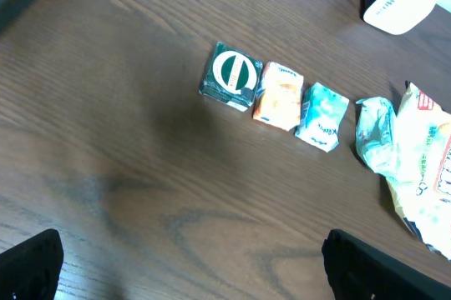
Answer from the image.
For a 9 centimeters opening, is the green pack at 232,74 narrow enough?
Yes.

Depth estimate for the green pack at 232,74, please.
Approximately 31.3 centimeters.

